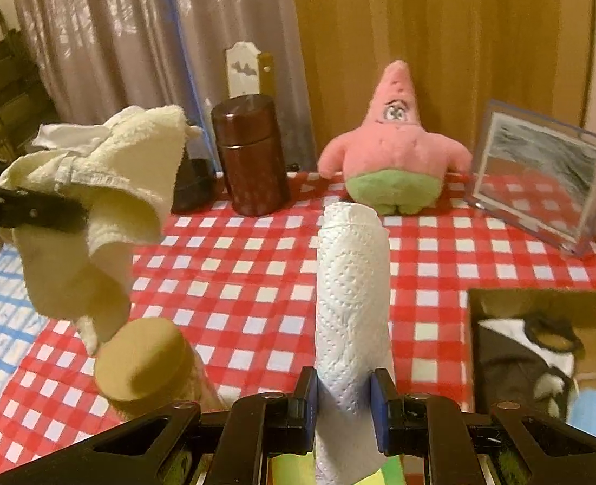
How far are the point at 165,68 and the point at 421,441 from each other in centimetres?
180.0

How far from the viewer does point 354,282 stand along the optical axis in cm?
13.6

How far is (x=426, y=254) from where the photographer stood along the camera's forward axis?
21.30 inches

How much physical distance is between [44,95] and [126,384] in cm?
233.7

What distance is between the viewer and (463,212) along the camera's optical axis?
60.2cm

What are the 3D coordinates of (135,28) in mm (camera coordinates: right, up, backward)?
(-744, 955, -1520)

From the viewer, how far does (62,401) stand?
1.437ft

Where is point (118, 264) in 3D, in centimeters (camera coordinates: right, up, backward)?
(-10.2, -1.1, -21.4)

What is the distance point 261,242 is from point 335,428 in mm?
517

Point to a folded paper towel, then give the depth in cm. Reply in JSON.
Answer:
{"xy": [353, 308], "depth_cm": 13.4}

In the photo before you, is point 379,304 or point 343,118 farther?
point 343,118

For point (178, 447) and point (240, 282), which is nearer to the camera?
point (178, 447)

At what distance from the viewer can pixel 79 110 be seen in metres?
1.900

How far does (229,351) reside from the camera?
474mm

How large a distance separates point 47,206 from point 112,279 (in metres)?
0.059

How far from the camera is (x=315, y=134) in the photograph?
29.24 inches

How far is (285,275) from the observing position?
56.4 cm

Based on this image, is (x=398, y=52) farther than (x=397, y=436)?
Yes
